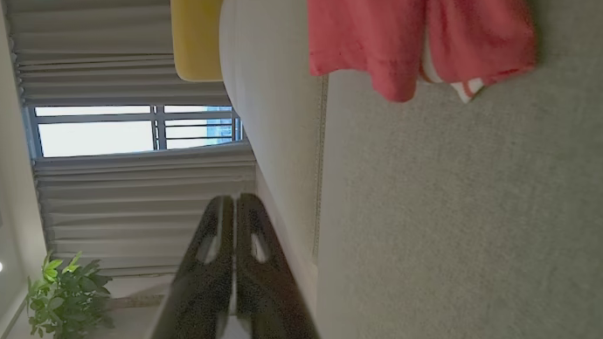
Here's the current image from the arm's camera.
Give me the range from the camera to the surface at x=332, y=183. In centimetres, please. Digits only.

38.3

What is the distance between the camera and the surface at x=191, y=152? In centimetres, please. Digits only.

385.0

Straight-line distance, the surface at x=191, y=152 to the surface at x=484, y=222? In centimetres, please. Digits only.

382.6

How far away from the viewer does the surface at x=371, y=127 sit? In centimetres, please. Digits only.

28.3

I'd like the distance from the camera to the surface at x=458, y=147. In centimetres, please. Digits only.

19.7

